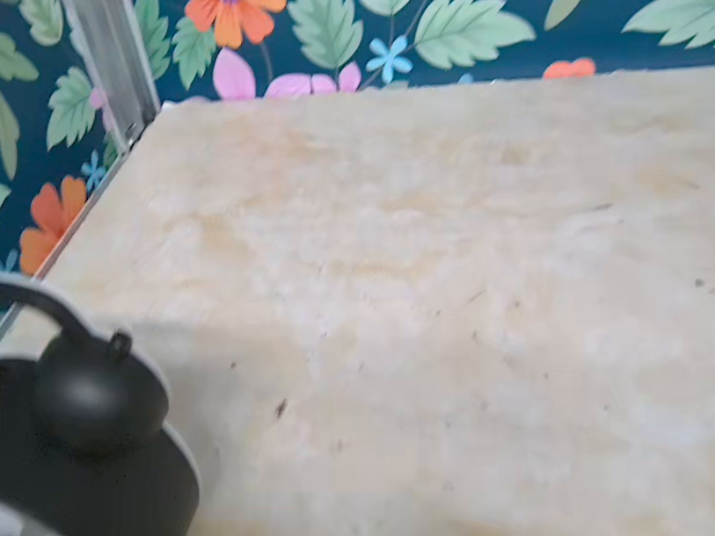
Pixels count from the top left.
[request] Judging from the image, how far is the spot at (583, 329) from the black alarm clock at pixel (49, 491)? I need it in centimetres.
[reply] ~22.3 cm
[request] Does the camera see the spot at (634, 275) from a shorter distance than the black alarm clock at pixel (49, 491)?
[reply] nope
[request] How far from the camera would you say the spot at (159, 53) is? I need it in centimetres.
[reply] ~48.1 cm
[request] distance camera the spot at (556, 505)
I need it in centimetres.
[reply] ~21.7 cm
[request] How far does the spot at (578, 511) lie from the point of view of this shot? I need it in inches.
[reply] ~8.4 in
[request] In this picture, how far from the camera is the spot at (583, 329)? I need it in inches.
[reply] ~10.9 in
